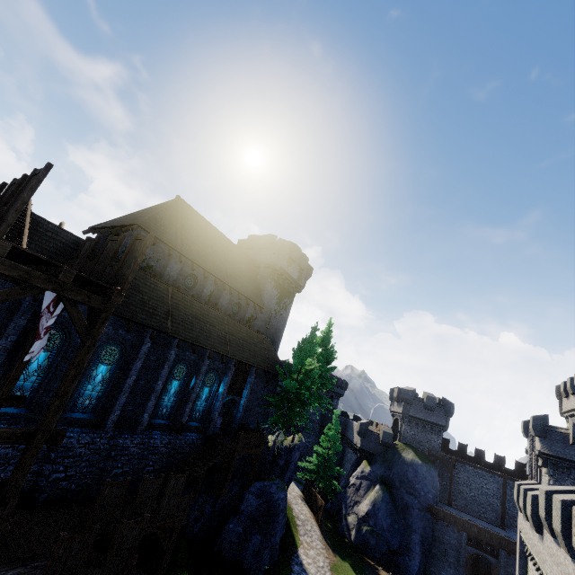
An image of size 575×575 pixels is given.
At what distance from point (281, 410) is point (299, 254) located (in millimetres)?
17473

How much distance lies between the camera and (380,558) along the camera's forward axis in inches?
1113

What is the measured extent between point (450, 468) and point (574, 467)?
14.2 m

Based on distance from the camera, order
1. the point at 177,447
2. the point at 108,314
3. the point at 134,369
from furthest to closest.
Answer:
the point at 177,447
the point at 134,369
the point at 108,314

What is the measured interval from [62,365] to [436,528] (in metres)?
37.6

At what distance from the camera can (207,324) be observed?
22.0m

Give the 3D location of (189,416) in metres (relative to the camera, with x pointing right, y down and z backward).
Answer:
(-6.97, 9.14, -20.38)

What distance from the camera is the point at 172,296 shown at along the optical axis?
65.5 ft

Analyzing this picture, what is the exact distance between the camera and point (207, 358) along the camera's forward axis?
68.7ft

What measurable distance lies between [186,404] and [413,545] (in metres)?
28.2

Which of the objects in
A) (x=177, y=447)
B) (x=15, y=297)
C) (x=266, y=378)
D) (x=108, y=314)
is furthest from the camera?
(x=266, y=378)

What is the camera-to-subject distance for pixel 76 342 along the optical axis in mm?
14422

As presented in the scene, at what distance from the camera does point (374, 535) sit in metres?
29.4

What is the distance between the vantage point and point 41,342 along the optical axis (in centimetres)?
952

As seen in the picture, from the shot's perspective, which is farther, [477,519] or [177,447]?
[477,519]

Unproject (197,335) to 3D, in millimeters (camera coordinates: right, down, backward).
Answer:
(-6419, 3417, -20438)

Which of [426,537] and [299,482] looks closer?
[426,537]

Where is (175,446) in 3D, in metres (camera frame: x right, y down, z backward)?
(-7.40, 10.49, -19.02)

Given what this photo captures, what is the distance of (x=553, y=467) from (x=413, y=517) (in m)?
14.2

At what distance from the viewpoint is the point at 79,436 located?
14.5 meters

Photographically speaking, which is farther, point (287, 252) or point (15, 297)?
point (287, 252)

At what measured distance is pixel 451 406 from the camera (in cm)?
3778

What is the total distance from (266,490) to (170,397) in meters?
10.3
